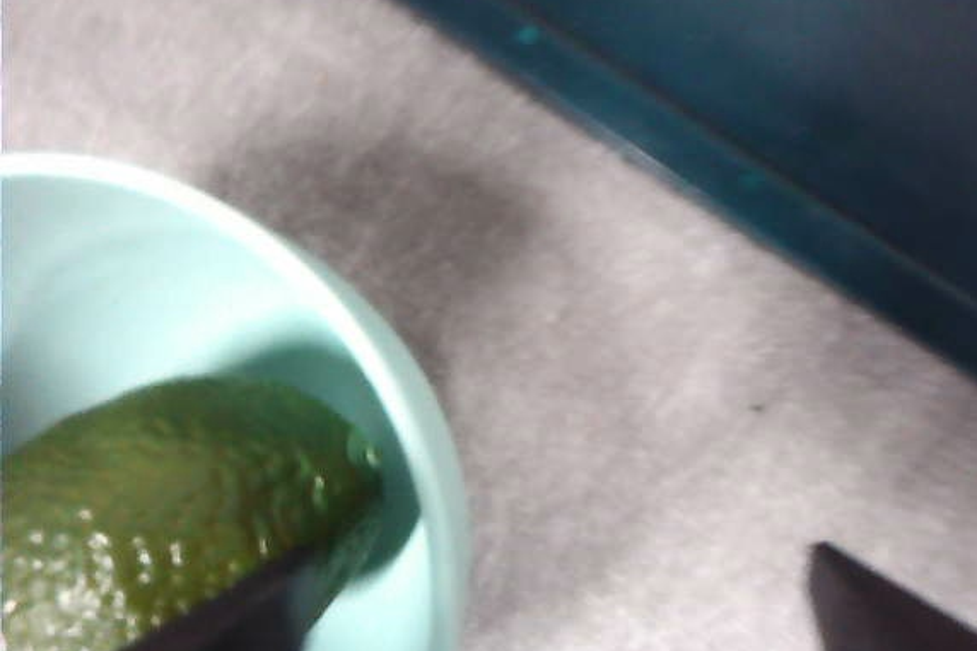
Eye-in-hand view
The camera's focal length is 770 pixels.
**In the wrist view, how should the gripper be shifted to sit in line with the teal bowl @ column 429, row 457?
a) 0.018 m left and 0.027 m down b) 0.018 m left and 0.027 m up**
b

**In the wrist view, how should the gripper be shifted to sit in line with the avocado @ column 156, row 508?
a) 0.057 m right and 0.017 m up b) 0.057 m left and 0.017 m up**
b

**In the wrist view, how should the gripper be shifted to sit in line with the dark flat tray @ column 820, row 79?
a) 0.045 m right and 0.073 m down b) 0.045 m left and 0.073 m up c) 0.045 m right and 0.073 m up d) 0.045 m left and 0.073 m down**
c

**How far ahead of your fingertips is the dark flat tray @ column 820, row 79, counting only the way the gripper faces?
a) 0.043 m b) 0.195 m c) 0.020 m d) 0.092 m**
a

